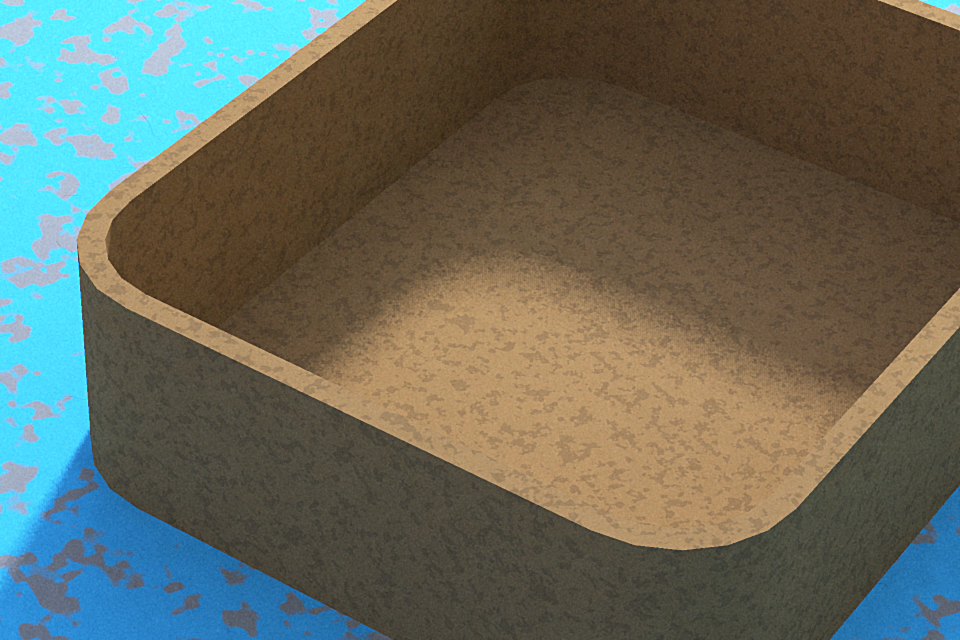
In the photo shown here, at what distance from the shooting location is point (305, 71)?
2.749ft

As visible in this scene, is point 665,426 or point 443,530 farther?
point 665,426

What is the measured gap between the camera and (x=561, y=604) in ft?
2.341

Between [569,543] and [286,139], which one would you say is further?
[286,139]

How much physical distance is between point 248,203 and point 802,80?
181 mm

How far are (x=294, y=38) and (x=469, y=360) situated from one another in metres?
0.176

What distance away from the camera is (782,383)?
839 millimetres

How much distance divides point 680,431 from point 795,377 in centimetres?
4.2

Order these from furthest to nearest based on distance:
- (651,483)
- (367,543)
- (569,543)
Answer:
(651,483)
(367,543)
(569,543)

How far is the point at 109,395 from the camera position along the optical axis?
0.778 m

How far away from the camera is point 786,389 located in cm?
83.7

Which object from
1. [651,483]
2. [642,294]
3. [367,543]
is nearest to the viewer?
[367,543]

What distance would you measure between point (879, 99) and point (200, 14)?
0.763 ft

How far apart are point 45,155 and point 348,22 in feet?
0.392

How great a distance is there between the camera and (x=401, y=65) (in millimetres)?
884

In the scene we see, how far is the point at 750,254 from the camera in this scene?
2.903ft

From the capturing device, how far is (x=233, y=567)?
779 millimetres

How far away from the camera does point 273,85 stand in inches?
32.71

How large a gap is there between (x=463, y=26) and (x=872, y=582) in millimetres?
231

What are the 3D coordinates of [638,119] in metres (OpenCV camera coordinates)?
(0.050, -0.063, 0.938)

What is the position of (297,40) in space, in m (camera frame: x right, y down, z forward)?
(-0.060, -0.091, 0.972)

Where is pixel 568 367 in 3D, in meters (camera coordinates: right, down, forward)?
(0.025, 0.013, 0.842)

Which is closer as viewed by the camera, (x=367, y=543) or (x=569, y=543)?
(x=569, y=543)
